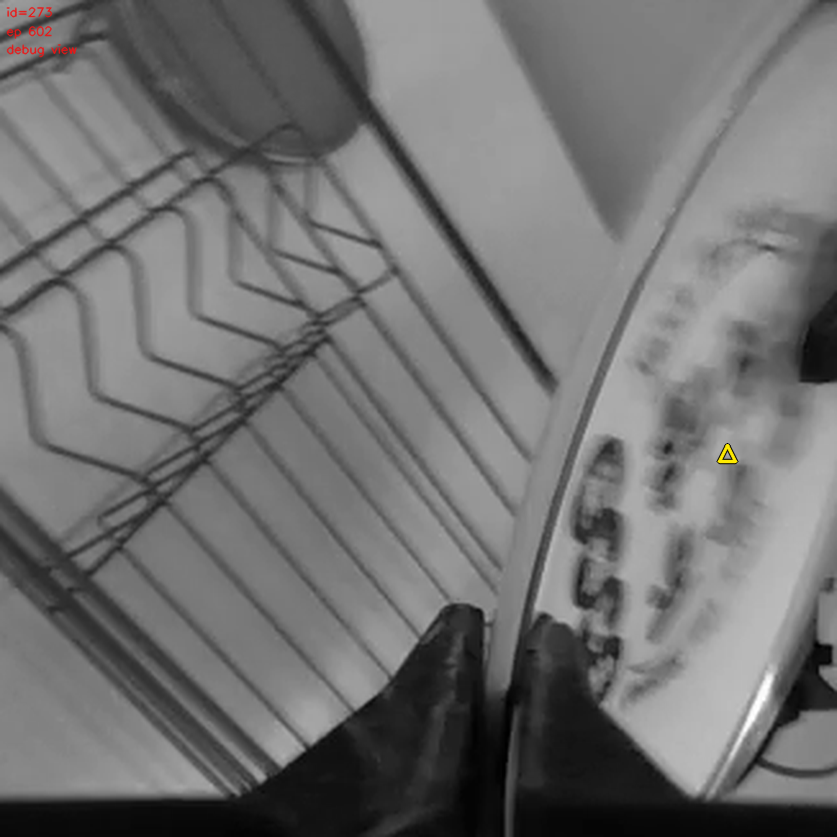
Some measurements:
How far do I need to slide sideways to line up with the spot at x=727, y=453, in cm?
4.5 to the right
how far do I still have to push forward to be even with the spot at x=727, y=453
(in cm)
5.7
